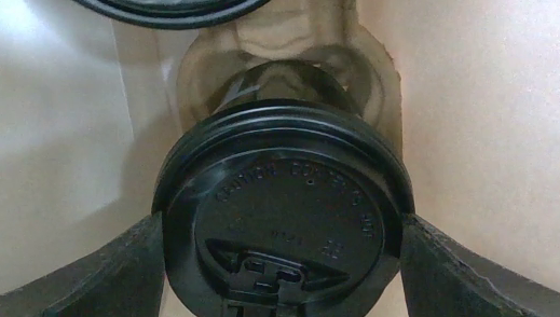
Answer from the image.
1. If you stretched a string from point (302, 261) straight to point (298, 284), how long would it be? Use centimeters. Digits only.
0.8
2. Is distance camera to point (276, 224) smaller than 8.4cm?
No
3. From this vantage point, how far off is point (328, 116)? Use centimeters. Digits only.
13.8
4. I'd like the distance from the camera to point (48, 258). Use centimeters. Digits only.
23.1
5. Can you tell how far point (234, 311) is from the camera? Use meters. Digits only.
0.156
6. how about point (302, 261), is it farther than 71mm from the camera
Yes
